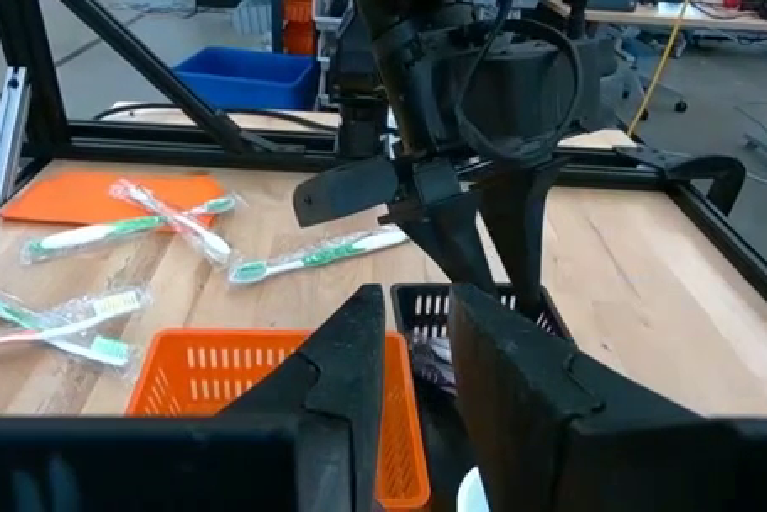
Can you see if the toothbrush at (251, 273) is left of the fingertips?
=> Yep
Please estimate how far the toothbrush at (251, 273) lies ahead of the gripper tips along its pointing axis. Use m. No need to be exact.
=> Close to 0.32 m.
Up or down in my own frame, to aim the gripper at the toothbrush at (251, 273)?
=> Go down.
